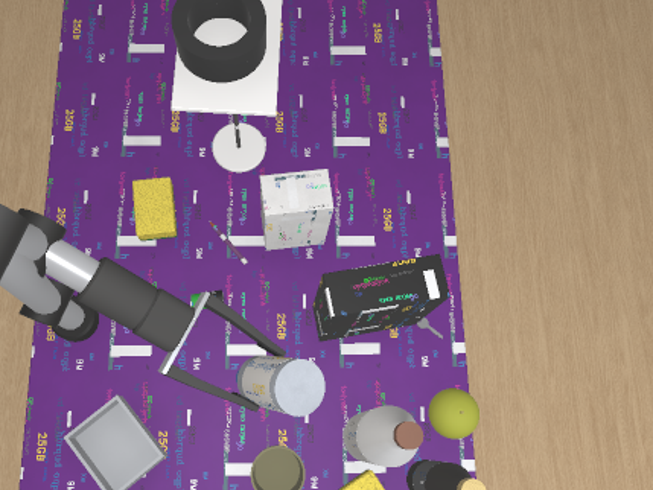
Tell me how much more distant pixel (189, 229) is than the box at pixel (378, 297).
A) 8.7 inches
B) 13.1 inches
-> A
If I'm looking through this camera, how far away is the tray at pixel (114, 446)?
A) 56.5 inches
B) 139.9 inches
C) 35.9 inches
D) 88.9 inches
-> C
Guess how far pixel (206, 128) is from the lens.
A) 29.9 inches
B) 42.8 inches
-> B
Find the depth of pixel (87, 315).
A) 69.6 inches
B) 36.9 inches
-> B
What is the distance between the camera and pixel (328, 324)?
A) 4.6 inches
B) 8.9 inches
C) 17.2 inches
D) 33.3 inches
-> D
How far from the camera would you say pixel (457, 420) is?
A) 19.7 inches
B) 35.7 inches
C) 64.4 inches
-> B
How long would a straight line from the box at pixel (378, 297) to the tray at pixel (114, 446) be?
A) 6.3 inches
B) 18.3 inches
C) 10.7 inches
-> B
